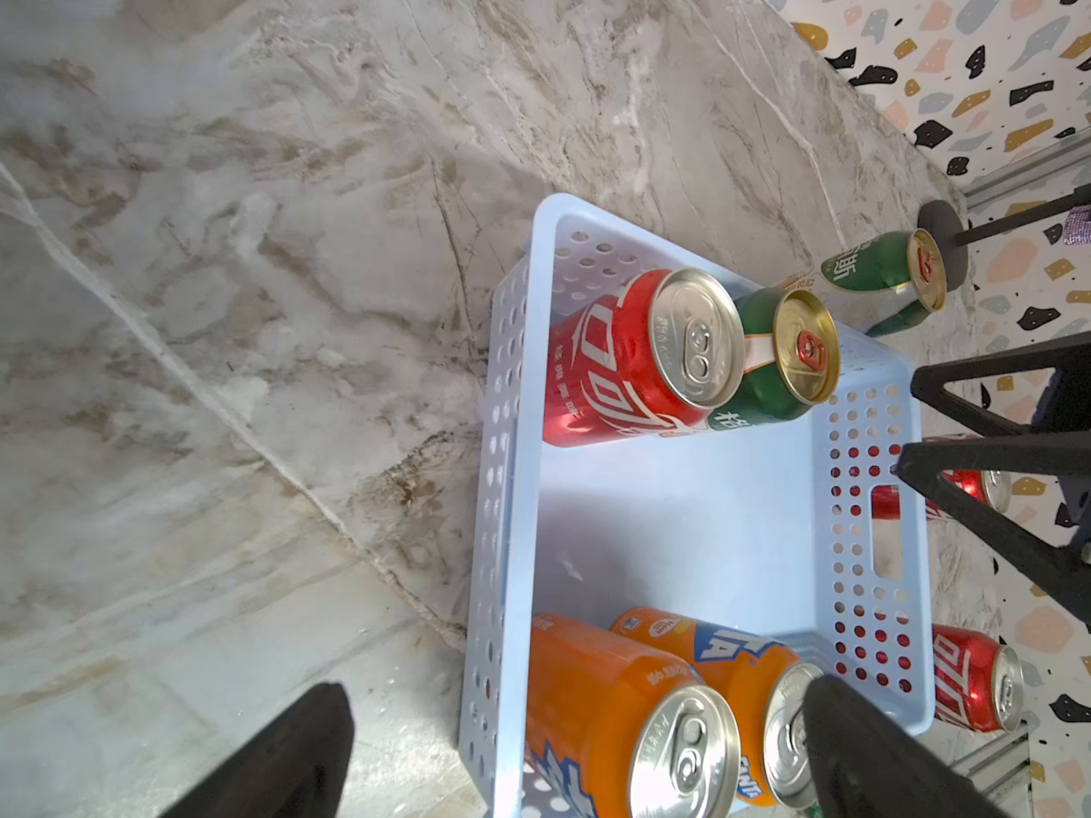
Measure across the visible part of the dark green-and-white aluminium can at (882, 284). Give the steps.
True size ≈ 6.1 cm
Edge pixels: (864, 243), (903, 329)
Apparent size = sqrt((903 - 864)^2 + (329 - 243)^2) = 94 px
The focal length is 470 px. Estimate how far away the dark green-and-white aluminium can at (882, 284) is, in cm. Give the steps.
Distance from the camera = focal length * true size / apparent size = 470 * 6.1 / 94 = 30.5 cm
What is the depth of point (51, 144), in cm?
17.5
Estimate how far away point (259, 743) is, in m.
0.076
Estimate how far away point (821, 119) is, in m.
0.479
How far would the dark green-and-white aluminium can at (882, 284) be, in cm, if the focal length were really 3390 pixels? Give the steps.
Distance from the camera = focal length * true size / apparent size = 3390 * 6.1 / 94 = 220.0 cm
